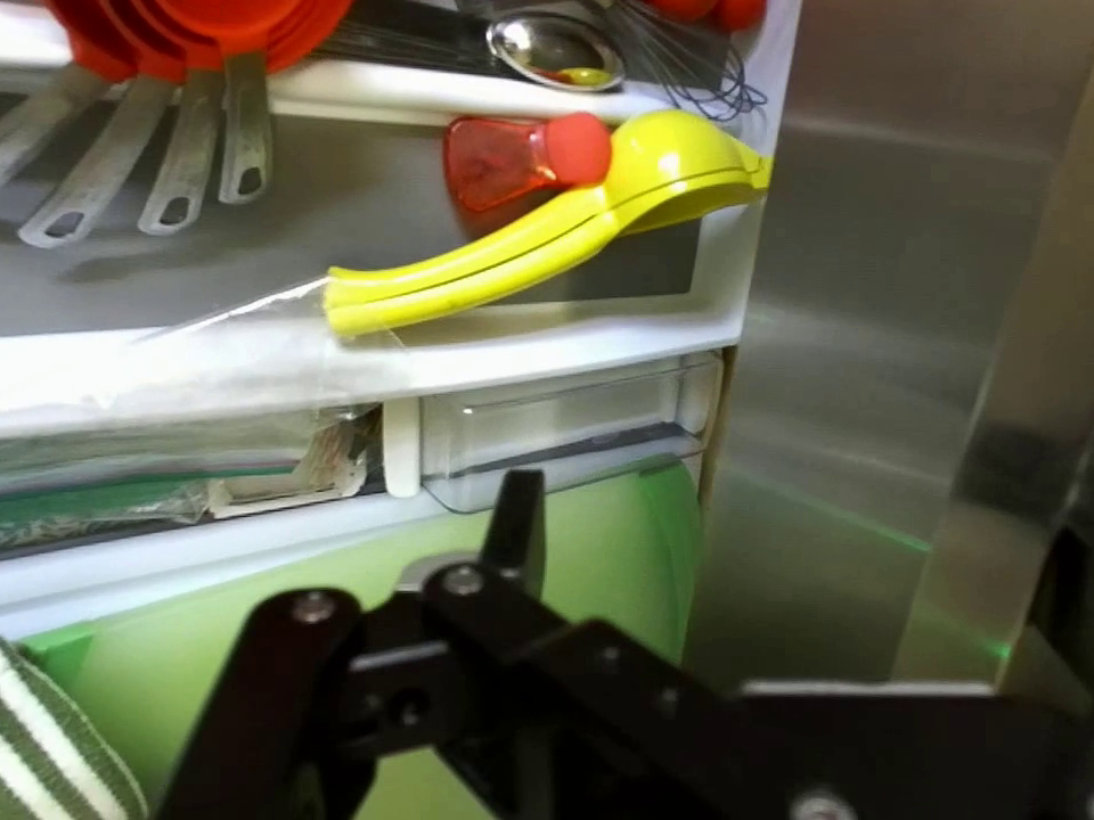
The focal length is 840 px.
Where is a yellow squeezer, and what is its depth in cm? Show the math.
Pixel: (686, 172)
Endpoints: (324, 302), (739, 141)
Span in the image = √((739 - 324)² + (302 - 141)²) = 445 px
True span ≈ 20.8 cm
Distance = focal length × true span / span in the image = 840 × 20.8 / 445 = 39.3 cm
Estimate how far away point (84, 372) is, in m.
0.30
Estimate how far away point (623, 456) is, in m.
0.47
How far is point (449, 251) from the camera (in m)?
0.39
